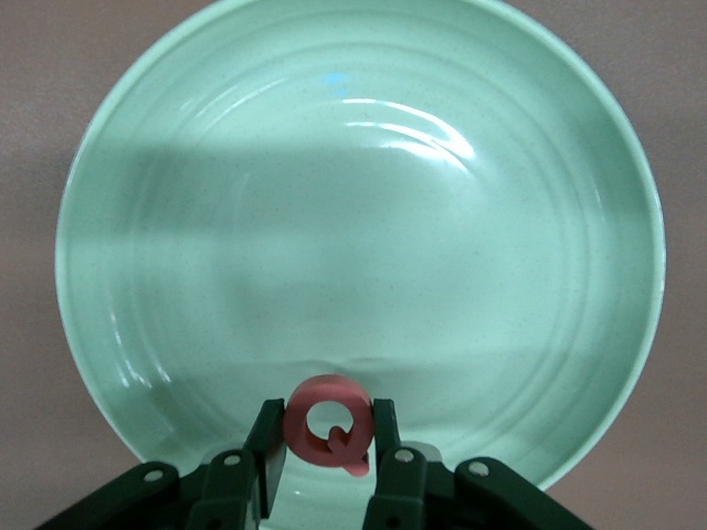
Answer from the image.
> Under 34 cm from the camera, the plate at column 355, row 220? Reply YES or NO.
YES
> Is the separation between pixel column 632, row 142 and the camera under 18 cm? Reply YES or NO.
YES
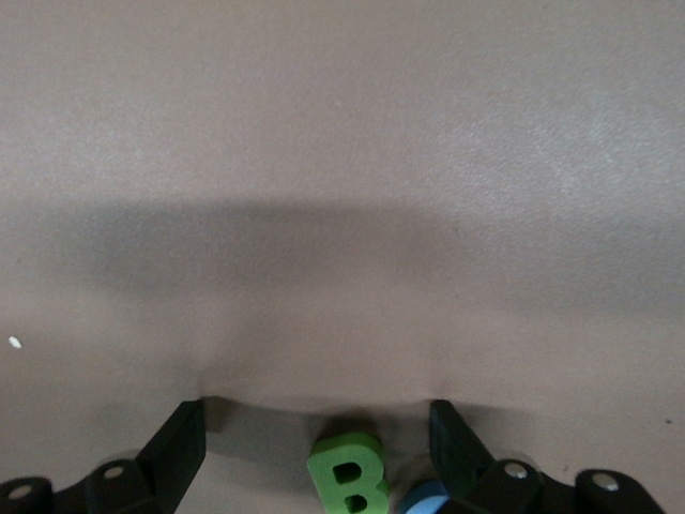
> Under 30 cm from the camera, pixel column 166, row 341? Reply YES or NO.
YES
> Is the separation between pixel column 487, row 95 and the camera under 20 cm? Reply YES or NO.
YES
